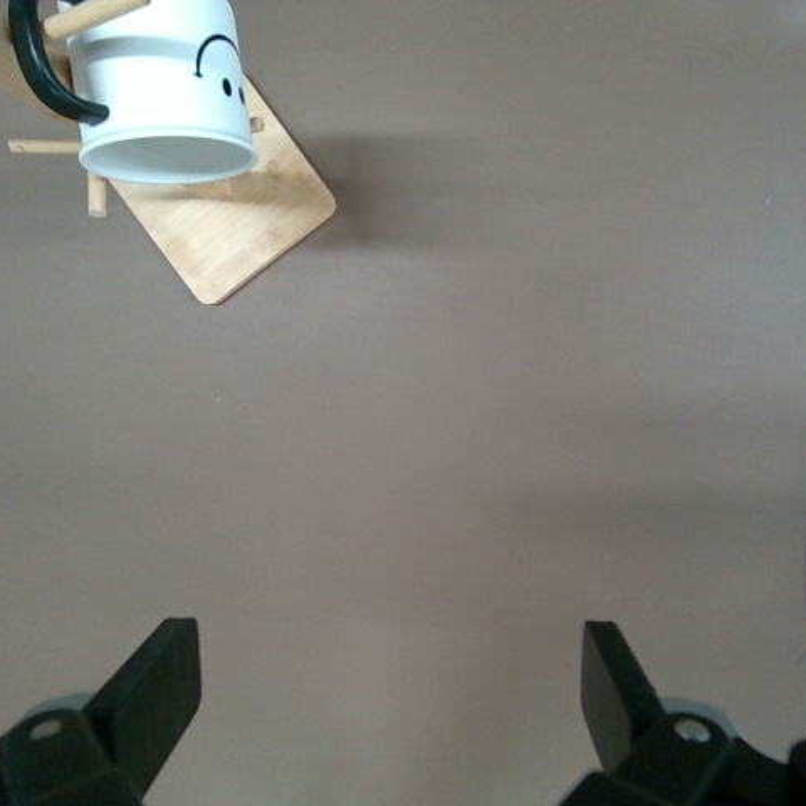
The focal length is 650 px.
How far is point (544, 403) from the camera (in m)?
0.619
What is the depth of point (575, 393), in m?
0.617
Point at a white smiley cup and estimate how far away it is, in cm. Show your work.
Position in the image: (160, 108)
Opposite edges: (34, 92), (242, 92)
Span in pixels = 242 - 34 = 208 px
Actual span ≈ 10.0 cm
Depth = focal length · actual span / span in pixels = 650 · 10.0 / 208 = 31.2 cm
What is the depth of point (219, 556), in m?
0.652
